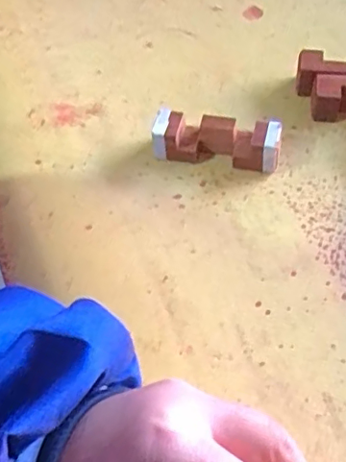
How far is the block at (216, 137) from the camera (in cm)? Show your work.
Edges: (151, 135), (280, 147)
True size ≈ 8.1 cm
Apparent size = sqrt((280 - 151)^2 + (147 - 135)^2) = 130 px
Focal length ≈ 560 px
Distance = focal length * true size / apparent size = 560 * 8.1 / 130 = 34.9 cm
